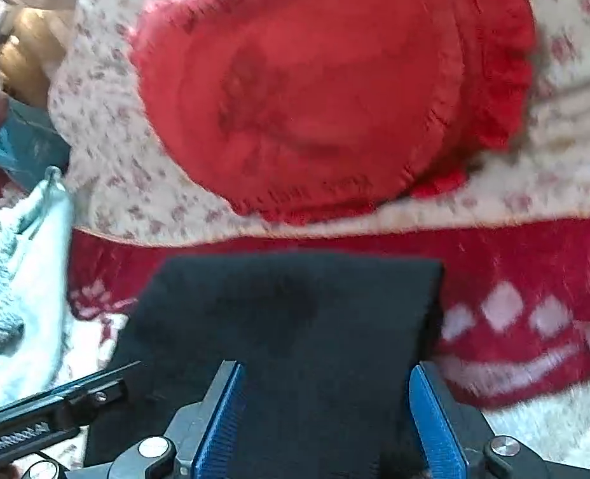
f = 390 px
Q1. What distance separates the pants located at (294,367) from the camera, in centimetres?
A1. 17.6 cm

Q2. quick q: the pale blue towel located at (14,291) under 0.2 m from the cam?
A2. nope

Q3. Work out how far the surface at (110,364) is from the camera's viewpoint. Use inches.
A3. 9.1 in

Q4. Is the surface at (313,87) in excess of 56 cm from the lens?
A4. nope

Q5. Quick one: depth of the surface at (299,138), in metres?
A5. 0.346 m

